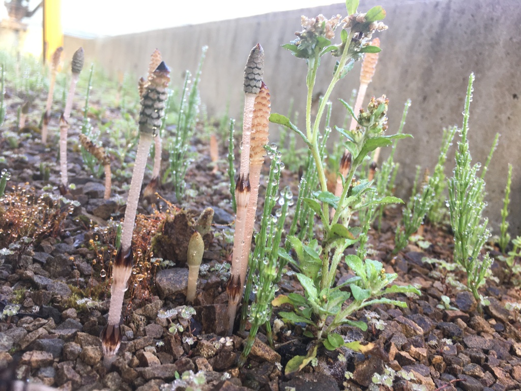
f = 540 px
**Question:** Which sits closer to the camera, point (490,307) or the horsetail cone tip at (260,126), in this frame?
**Answer:** the horsetail cone tip at (260,126)

**Question:** which one closer to camera, the hairy plant stem at (318,117) or point (464,234)?
**Answer:** the hairy plant stem at (318,117)

**Question:** What is the depth value of the green leaf at (380,143) in cm?
**Answer:** approx. 22.1cm

**Question:** Distance from the hairy plant stem at (318,117) to the green leaf at (380,143) in cm?
**Answer:** approx. 4.0cm

